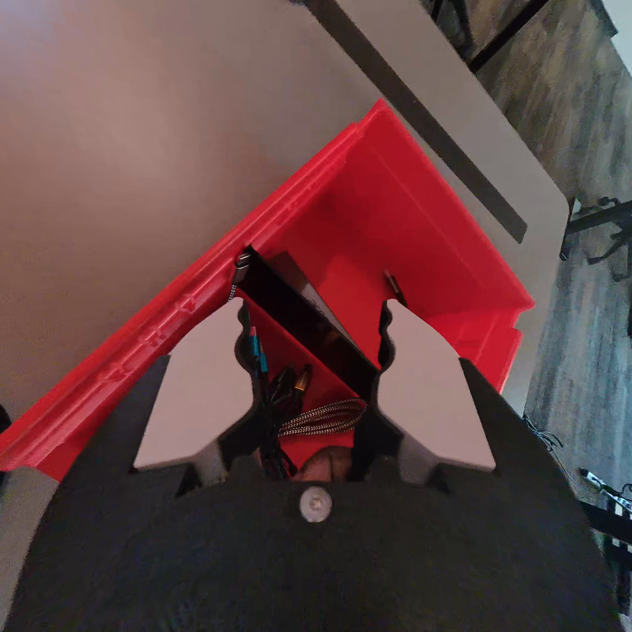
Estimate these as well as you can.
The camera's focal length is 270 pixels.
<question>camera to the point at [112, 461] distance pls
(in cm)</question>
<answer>approx. 6.0cm</answer>
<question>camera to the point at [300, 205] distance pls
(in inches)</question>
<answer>approx. 8.2in</answer>
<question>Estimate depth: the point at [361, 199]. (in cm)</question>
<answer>approx. 25.3cm</answer>
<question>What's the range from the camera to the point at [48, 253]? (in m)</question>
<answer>approx. 0.184m</answer>
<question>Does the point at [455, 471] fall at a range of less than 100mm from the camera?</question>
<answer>yes</answer>
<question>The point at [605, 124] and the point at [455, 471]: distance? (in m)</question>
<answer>approx. 4.001m</answer>
